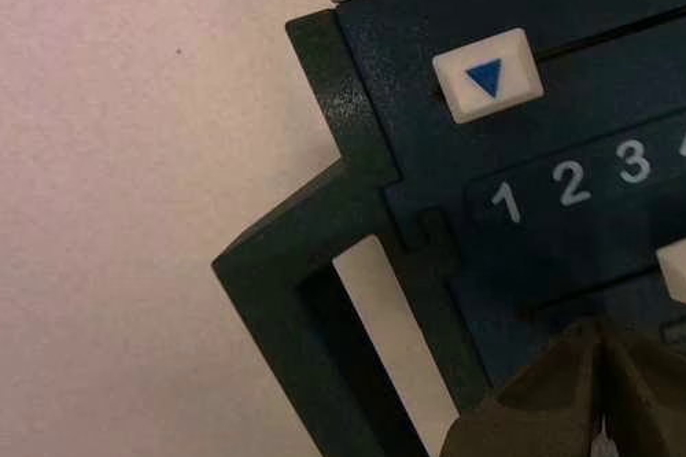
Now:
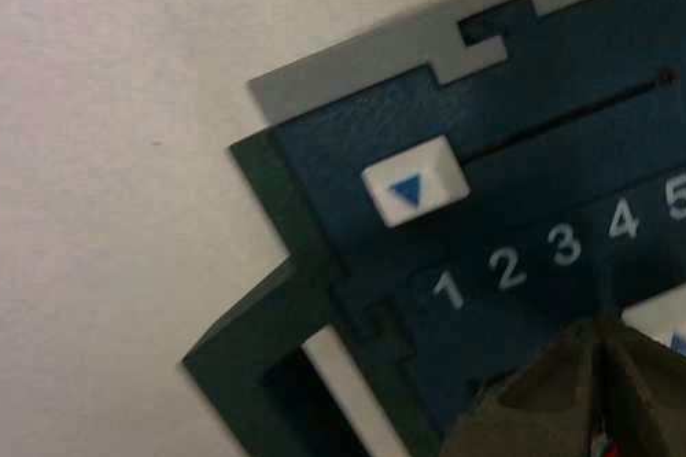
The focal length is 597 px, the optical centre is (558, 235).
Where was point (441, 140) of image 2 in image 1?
[518, 33]
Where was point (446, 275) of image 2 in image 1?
[505, 186]
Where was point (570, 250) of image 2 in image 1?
[638, 168]
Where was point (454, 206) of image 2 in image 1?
[524, 108]
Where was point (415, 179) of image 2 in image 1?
[493, 68]
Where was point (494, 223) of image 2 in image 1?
[562, 131]
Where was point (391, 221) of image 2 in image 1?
[462, 115]
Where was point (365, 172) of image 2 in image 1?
[436, 60]
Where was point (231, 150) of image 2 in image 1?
[286, 31]
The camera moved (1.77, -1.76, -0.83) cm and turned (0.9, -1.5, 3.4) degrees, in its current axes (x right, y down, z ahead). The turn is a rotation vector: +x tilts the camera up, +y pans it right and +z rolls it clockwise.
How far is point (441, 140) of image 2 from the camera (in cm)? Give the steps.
Match in image 1: (518, 33)
Lens distortion: small
With the camera's turn undone = (518, 33) rotated by (-0.9, 1.5, -3.4) degrees = (522, 46)
Parallax in y = 46 − 140 = -94 px
Pixels from centre = 46 − 235 = -189 px
Depth = (focal length × move down − pixels from centre × move ahead) / parallax = (597 × (-1.76) − (-189) × (-0.83)) / (-94) = (-1050.72 − 156.87) / (-94) = -1207.59 / (-94) = 12.8 cm
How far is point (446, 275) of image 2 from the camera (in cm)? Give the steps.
Match in image 1: (505, 186)
Lens distortion: small
With the camera's turn undone = (505, 186) rotated by (-0.9, 1.5, -3.4) degrees = (518, 198)
Parallax in y = 198 − 275 = -77 px
Pixels from centre = 198 − 235 = -37 px
Depth = (focal length × move down − pixels from centre × move ahead) / parallax = (597 × (-1.76) − (-37) × (-0.83)) / (-77) = (-1050.72 − 30.71) / (-77) = -1081.43 / (-77) = 14.0 cm
